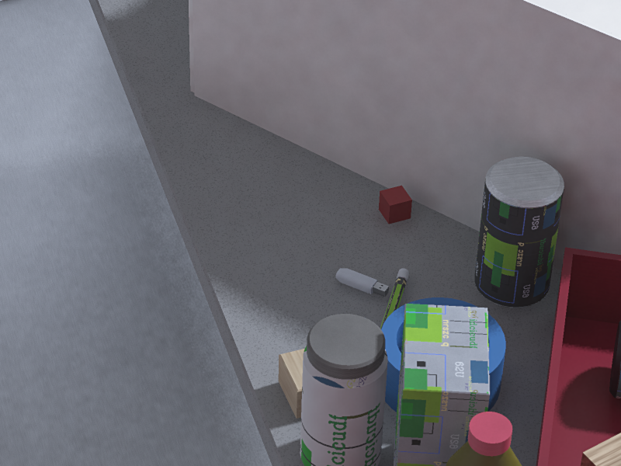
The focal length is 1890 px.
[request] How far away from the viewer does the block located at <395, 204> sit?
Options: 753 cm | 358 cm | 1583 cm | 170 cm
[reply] 170 cm
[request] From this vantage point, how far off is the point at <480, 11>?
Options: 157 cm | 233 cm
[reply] 157 cm
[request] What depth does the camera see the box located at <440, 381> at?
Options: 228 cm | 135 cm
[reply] 135 cm
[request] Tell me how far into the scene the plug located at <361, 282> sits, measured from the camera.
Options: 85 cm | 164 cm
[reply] 164 cm
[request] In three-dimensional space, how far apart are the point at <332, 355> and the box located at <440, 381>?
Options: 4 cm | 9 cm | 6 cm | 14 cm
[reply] 9 cm
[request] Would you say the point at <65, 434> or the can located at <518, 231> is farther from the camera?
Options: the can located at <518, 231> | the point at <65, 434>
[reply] the point at <65, 434>
